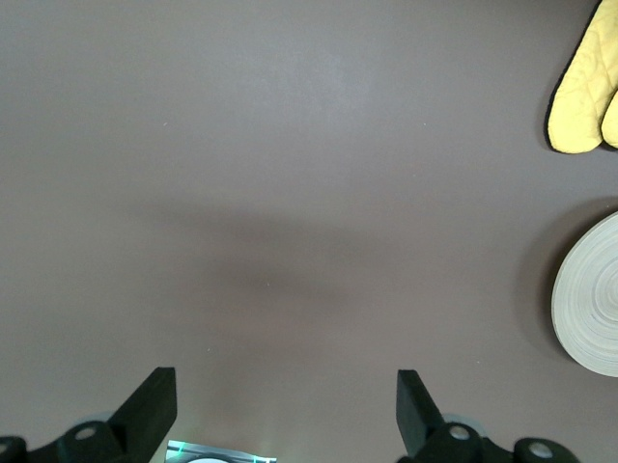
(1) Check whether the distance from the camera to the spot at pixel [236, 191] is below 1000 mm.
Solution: yep
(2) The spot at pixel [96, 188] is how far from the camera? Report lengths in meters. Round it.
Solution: The spot at pixel [96, 188] sits about 0.55 m away.
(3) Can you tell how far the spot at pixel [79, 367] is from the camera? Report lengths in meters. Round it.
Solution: 0.62 m or so.
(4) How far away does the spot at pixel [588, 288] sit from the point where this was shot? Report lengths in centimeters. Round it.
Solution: Roughly 59 cm from the viewpoint.
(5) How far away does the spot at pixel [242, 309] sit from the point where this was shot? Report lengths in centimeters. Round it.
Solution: 60 cm, roughly.
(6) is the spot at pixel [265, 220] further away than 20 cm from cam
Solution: yep
